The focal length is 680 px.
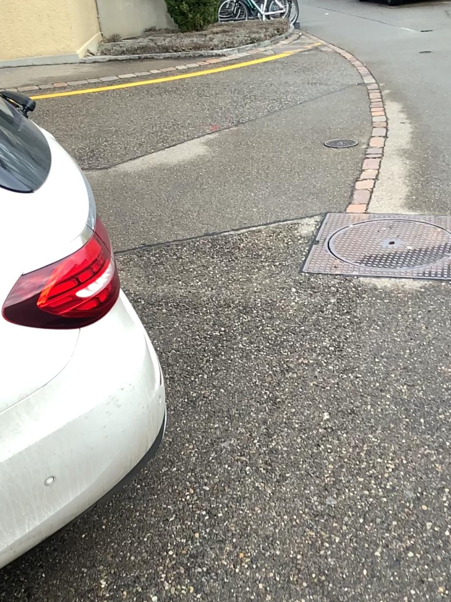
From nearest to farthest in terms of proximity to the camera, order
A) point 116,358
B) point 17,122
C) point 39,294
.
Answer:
point 39,294
point 116,358
point 17,122

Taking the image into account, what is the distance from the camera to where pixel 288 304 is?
3074mm

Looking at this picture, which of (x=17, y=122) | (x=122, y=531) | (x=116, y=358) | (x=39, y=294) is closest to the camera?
(x=39, y=294)

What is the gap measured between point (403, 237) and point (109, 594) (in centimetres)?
250

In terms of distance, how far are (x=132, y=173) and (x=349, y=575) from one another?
11.6 feet

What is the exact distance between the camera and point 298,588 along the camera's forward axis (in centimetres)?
172

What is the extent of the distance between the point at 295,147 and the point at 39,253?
3.86 m

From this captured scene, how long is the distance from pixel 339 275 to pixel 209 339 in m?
0.83

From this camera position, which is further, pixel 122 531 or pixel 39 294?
pixel 122 531

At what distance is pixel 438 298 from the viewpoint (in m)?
3.04

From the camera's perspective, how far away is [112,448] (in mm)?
1573

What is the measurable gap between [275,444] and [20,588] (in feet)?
2.88

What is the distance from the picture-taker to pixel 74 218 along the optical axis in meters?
1.48

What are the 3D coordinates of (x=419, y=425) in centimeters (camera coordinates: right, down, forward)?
(66, 42, 226)

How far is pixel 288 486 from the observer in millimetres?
2055

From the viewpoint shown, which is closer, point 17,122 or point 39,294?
point 39,294

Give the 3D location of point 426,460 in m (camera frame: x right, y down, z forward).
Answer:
(0.63, 0.51, 2.10)

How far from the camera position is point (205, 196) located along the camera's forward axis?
4.35 metres

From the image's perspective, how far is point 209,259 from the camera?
11.7 ft

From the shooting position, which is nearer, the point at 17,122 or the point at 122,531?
the point at 17,122

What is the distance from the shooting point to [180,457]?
222cm

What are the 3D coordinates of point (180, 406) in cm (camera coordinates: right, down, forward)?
(-16, 38, 245)

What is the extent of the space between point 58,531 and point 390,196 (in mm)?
3010
